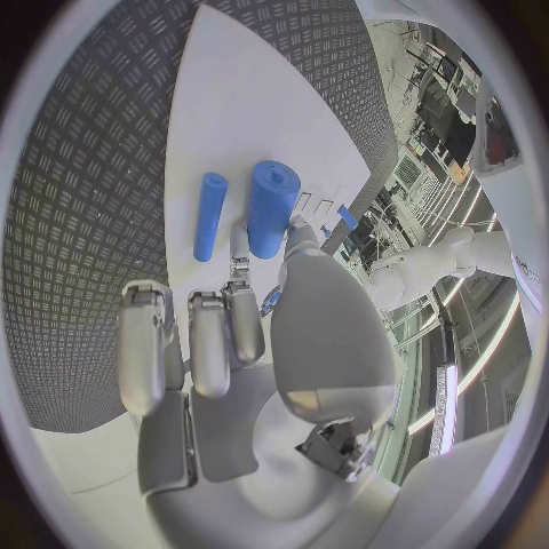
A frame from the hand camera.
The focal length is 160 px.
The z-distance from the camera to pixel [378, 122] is 156 millimetres.
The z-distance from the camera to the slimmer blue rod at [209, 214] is 82 millimetres.
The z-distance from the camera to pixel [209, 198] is 76 millimetres.
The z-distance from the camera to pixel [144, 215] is 72 millimetres.
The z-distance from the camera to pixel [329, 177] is 173 millimetres.
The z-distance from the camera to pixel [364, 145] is 182 millimetres.
